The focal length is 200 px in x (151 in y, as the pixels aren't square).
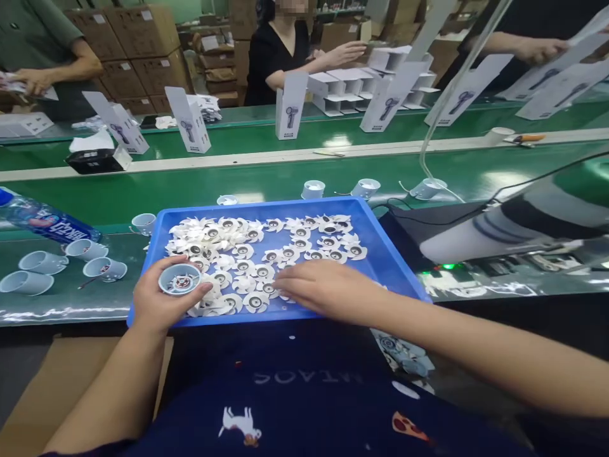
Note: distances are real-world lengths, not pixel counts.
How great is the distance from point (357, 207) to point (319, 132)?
3.382 ft

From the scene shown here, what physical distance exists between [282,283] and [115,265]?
0.364 m

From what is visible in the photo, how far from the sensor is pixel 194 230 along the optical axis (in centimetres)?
38.8

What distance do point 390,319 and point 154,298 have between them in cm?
25.8

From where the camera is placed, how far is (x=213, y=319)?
28.7 centimetres

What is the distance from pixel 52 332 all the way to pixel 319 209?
8.250 ft

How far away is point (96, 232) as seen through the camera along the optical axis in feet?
1.229

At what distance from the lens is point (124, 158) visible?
569 millimetres

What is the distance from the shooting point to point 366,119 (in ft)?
2.833

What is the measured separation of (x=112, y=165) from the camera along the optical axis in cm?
53.6

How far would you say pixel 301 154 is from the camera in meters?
0.729

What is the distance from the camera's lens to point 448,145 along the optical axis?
2.867ft

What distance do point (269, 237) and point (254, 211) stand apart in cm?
9.2

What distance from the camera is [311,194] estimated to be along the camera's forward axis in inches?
21.82

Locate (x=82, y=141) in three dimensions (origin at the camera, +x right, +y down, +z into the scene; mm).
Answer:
(-720, -384, 496)

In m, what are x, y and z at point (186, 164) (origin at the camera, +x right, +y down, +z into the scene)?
(-0.403, -0.297, 0.615)

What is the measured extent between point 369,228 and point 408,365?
93.5cm

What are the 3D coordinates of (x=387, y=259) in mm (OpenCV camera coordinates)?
(141, 75, 407)
